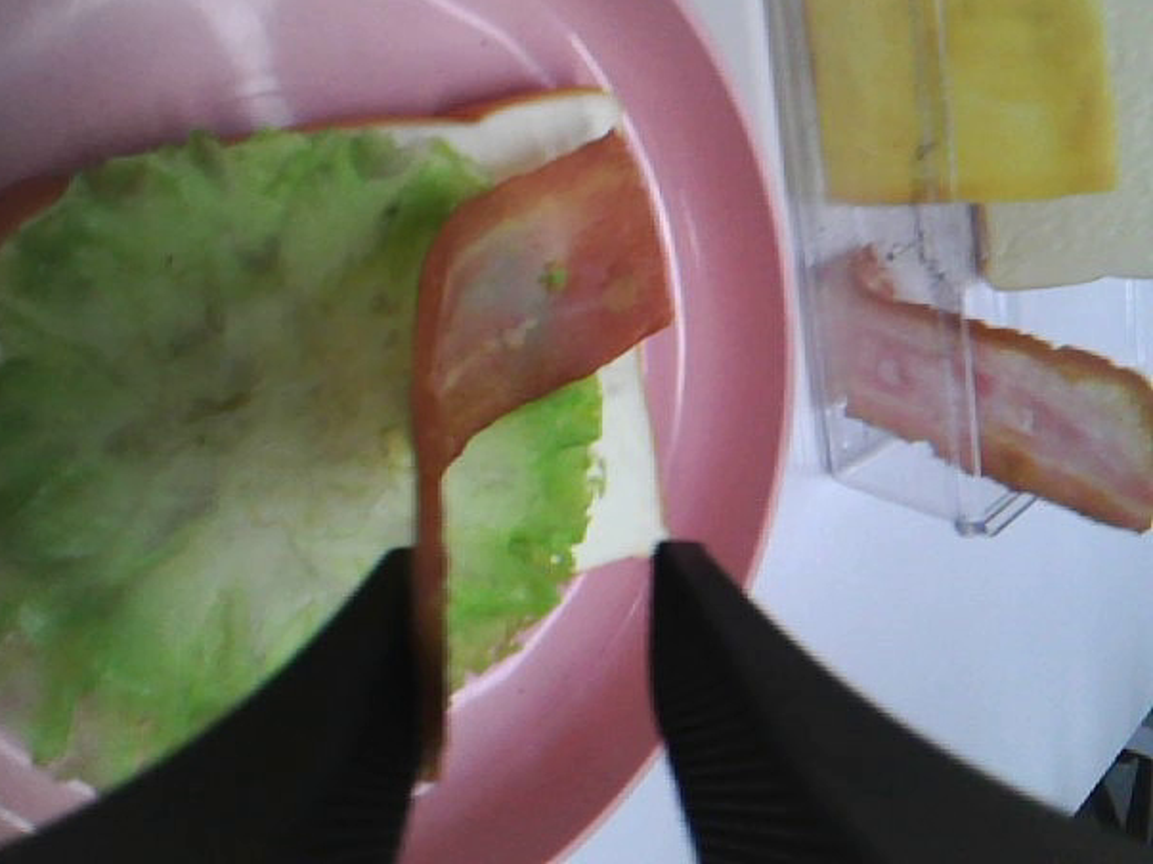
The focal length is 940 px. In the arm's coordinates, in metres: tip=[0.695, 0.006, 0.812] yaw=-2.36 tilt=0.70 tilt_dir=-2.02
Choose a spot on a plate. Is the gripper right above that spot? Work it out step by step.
Plate: pixel (75, 52)
Where the gripper would land: (346, 513)
Gap right in the image: about -0.032 m
Gap up in the image: about 0.073 m
Image right, in the arm's axes = (cos(yaw), sin(yaw)) = (cos(-2.36), sin(-2.36)) = (-0.710, -0.704)
Image up, in the arm's axes = (-sin(yaw), cos(yaw)) = (0.704, -0.710)
Move = gap right * image right + gap up * image up = -0.032 * (-0.710, -0.704) + 0.073 * (0.704, -0.710) = (0.074, -0.029) m
Target = tip + move = (0.695, 0.006) + (0.074, -0.029) = (0.769, -0.023) m
Distance to move = sqrt(0.074^2 + (-0.029)^2) = 0.079 m
Lined up (within 0.02 m)? 0.079 >= 0.02, so no
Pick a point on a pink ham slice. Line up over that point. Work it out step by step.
Pink ham slice: pixel (1065, 415)
Where the gripper would land: (346, 513)
Gap right in the image: about 0.168 m
Gap up in the image: about 0.005 m
Image right, in the arm's axes = (cos(yaw), sin(yaw)) = (cos(-2.36), sin(-2.36)) = (-0.710, -0.704)
Image up, in the arm's axes = (-sin(yaw), cos(yaw)) = (0.704, -0.710)
Move = gap right * image right + gap up * image up = 0.168 * (-0.710, -0.704) + 0.005 * (0.704, -0.710) = (-0.116, -0.122) m
Target = tip + move = (0.695, 0.006) + (-0.116, -0.122) = (0.579, -0.116) m
Distance to move = sqrt((-0.116)^2 + (-0.122)^2) = 0.168 m
Lined up to begin with (within 0.02 m)? 0.168 >= 0.02, so no
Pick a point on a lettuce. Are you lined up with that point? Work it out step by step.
Lettuce: pixel (173, 461)
Where the gripper would land: (346, 513)
Gap right in the image: about -0.029 m
Gap up in the image: about 0.013 m
Image right, in the arm's axes = (cos(yaw), sin(yaw)) = (cos(-2.36), sin(-2.36)) = (-0.710, -0.704)
Image up, in the arm's axes = (-sin(yaw), cos(yaw)) = (0.704, -0.710)
Move = gap right * image right + gap up * image up = -0.029 * (-0.710, -0.704) + 0.013 * (0.704, -0.710) = (0.030, 0.011) m
Target = tip + move = (0.695, 0.006) + (0.030, 0.011) = (0.725, 0.017) m
Distance to move = sqrt(0.030^2 + 0.011^2) = 0.032 m
Lined up (within 0.02 m)? 0.032 >= 0.02, so no
